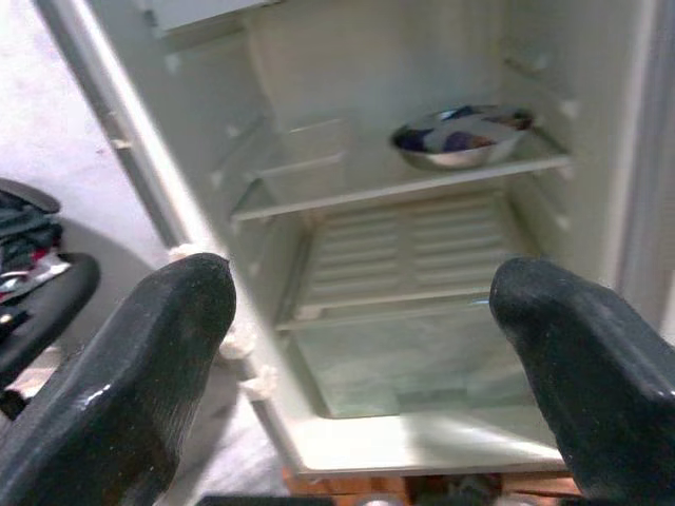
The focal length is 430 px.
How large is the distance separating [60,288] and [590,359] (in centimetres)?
100.1

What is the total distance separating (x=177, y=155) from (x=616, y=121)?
39.1 centimetres

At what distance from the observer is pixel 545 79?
1.510 feet

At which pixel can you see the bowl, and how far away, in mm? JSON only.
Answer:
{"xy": [461, 137], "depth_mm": 464}

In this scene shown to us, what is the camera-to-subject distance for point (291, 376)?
63.0 cm

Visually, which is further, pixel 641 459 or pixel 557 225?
pixel 557 225

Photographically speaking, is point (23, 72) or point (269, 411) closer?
point (269, 411)

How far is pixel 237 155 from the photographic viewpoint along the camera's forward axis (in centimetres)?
54.8

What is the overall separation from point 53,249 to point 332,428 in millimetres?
689

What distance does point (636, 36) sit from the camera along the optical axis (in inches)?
11.71

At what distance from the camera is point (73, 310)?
86.9cm

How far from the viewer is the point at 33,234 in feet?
2.861

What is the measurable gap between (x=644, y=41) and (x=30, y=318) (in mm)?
991

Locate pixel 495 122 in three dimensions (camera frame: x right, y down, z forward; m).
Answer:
(0.173, -0.141, 0.471)

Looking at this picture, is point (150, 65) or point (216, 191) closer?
point (150, 65)

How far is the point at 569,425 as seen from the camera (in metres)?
0.076

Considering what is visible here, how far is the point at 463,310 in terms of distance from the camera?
55.0 cm

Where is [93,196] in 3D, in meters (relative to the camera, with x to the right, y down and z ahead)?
(-0.545, -0.120, 0.957)
